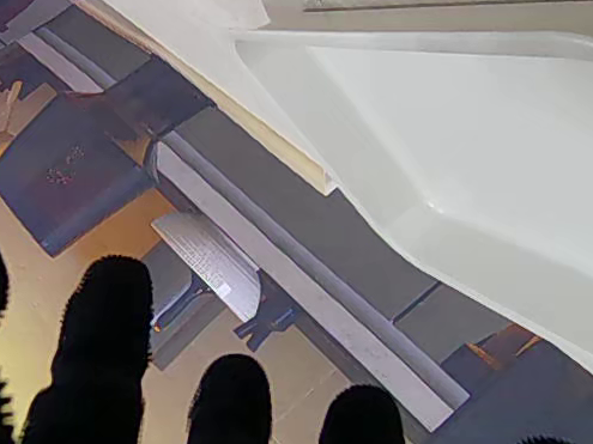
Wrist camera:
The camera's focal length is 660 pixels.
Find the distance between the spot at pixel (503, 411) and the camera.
528 mm

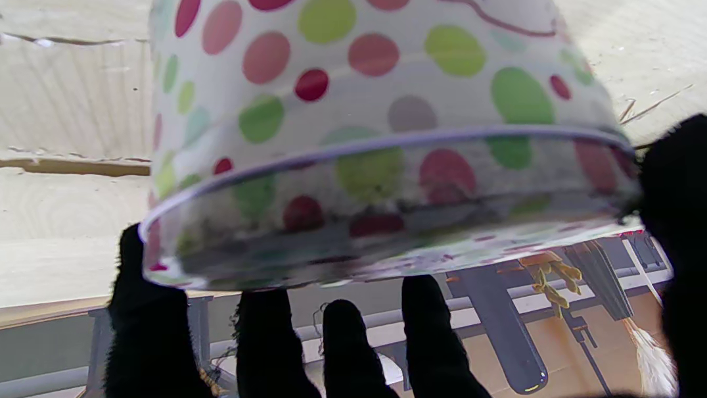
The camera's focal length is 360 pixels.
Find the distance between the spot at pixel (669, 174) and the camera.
61 mm

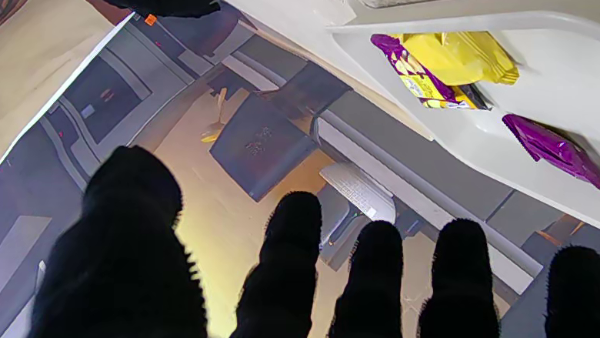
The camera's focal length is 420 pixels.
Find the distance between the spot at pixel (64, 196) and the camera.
972 mm

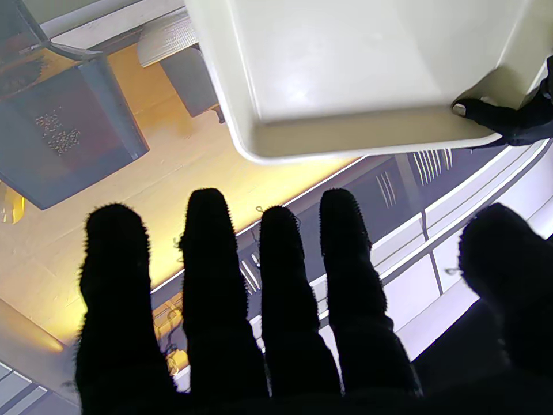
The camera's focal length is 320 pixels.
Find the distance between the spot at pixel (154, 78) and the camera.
464 mm

